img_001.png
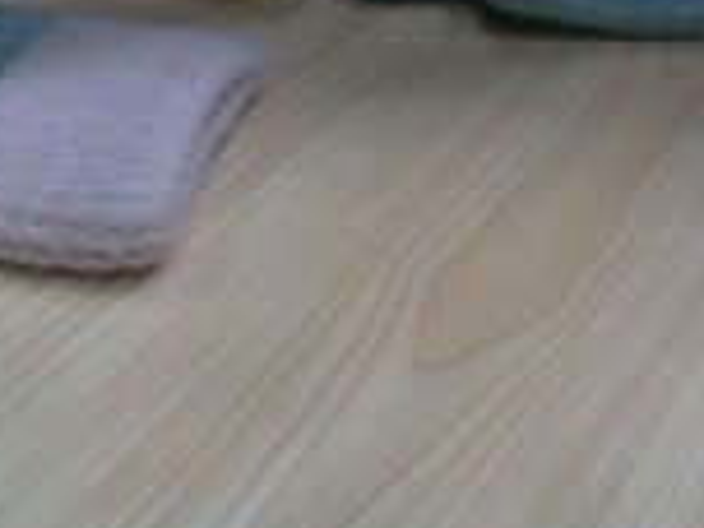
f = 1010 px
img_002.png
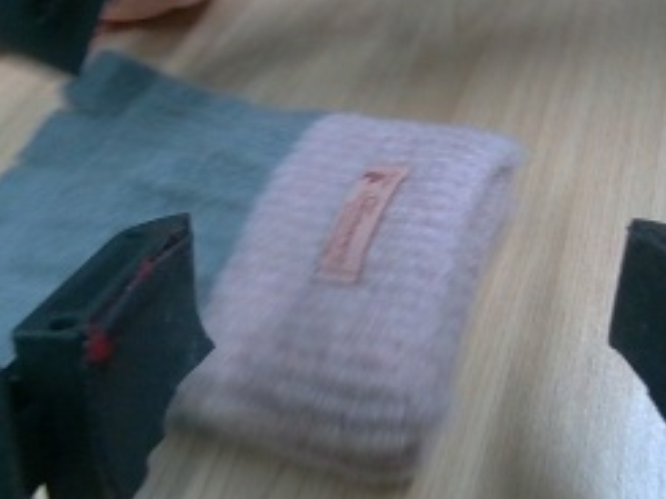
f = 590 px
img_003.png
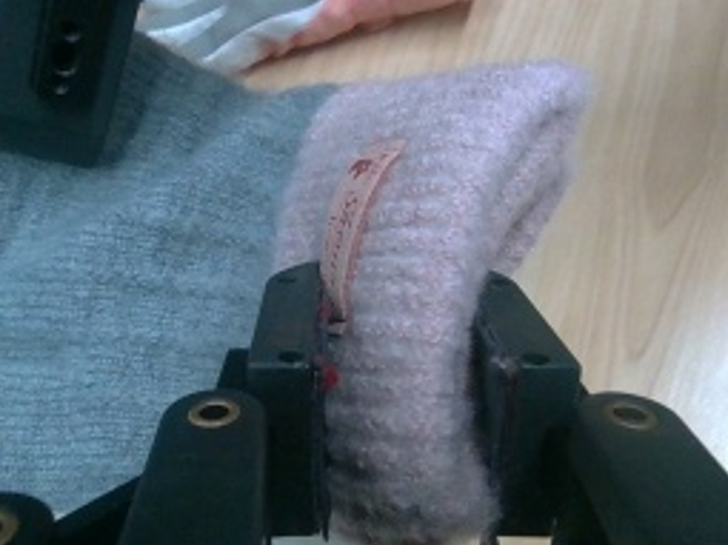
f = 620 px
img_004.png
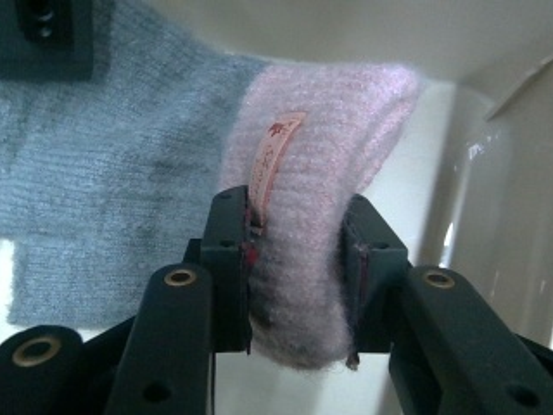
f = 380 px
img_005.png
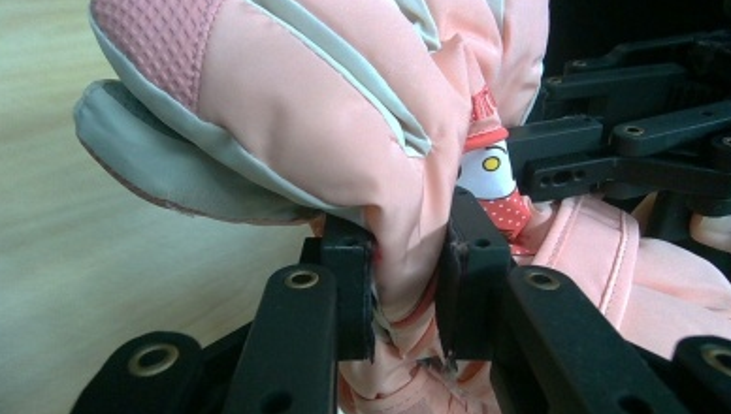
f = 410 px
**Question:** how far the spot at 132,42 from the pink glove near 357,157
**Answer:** 0.042 m

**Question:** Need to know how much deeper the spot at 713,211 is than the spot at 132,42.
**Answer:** Something like 0.063 m.

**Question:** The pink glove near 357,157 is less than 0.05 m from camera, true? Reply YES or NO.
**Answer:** NO.

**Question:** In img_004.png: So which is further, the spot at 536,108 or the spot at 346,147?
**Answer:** The spot at 536,108, I'd say.

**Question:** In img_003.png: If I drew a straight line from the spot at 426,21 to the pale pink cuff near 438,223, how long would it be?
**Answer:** Approximately 0.286 m.

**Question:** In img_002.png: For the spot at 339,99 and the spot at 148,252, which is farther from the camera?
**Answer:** Probably the spot at 339,99.

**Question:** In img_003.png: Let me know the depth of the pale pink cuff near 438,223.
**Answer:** Looks like 0.094 m.

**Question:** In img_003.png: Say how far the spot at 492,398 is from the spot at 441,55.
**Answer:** It comes to 0.285 m.

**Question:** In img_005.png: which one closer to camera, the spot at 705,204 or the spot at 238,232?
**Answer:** The spot at 705,204 is nearer.

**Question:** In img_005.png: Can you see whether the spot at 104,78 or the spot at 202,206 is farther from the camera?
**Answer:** That would be the spot at 104,78.

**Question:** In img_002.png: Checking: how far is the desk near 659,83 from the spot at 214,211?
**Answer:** I'd say 0.143 m.

